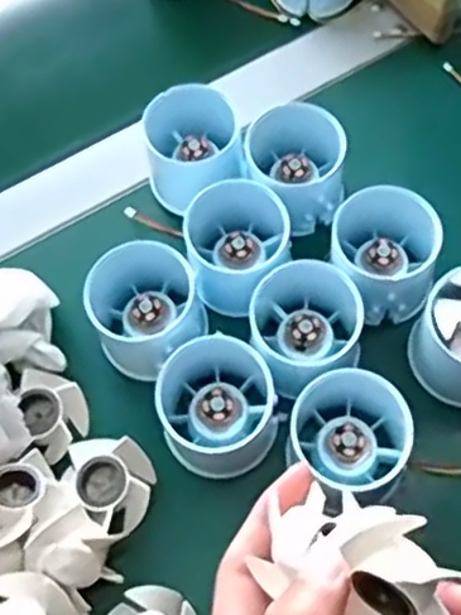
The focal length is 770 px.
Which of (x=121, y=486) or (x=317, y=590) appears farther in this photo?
(x=121, y=486)

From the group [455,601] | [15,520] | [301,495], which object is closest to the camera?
[455,601]

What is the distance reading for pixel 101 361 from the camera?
0.399m

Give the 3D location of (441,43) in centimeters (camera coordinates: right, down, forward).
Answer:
(13.2, -16.6, 46.9)

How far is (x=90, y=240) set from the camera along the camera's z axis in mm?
432

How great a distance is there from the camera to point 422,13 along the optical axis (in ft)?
1.496

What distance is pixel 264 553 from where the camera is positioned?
296 millimetres

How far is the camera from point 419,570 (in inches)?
9.50

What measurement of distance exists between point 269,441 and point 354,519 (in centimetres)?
8.4

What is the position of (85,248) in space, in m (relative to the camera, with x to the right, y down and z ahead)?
(-0.081, -0.033, 0.431)

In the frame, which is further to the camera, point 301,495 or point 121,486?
point 121,486

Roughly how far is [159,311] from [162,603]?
130 millimetres

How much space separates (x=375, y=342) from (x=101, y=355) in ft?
0.460

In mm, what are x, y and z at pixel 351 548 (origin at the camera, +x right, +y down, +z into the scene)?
(38, 75, 247)

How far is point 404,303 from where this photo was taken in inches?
14.94

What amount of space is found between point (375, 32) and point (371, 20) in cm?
1.0

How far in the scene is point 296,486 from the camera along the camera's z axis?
1.012 ft

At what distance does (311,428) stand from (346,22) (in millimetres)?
266

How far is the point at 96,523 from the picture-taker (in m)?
0.347

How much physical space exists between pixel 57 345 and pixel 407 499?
0.186 m

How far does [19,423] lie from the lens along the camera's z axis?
0.362 meters

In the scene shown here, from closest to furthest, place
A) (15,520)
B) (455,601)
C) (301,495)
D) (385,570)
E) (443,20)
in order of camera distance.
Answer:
(385,570)
(455,601)
(301,495)
(15,520)
(443,20)
